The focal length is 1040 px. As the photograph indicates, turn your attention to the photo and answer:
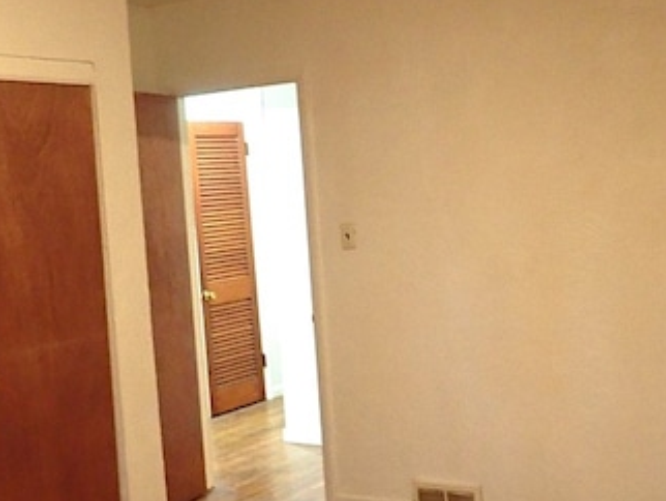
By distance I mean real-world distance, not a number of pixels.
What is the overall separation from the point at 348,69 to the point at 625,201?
53.7 inches

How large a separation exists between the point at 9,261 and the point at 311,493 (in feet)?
6.82

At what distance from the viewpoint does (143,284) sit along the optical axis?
413 centimetres

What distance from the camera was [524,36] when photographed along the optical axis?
4104 millimetres

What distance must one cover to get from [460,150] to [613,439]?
1.33 meters

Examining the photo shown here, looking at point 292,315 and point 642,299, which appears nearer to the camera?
point 642,299

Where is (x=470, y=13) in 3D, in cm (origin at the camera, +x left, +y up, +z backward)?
(-56, 96, -422)

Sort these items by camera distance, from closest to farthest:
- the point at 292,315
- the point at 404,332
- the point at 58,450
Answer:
the point at 58,450, the point at 404,332, the point at 292,315

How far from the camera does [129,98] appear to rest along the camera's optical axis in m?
4.09

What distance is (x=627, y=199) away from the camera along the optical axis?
3914 millimetres

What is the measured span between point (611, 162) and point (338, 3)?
141 cm

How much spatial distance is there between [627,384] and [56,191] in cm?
227

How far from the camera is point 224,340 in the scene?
272 inches

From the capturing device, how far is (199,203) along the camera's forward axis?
22.1 ft

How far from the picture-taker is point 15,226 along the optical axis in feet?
12.0

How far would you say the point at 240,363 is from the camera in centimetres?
705

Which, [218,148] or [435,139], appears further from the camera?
[218,148]

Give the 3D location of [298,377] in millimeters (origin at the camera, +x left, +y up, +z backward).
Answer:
(200, -752, -6117)

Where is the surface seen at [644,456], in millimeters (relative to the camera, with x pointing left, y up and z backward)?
(-1208, -798, -3962)

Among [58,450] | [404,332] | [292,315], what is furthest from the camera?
[292,315]

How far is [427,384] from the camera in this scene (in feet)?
14.8

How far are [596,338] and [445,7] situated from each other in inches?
58.4

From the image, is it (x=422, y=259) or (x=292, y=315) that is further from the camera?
(x=292, y=315)
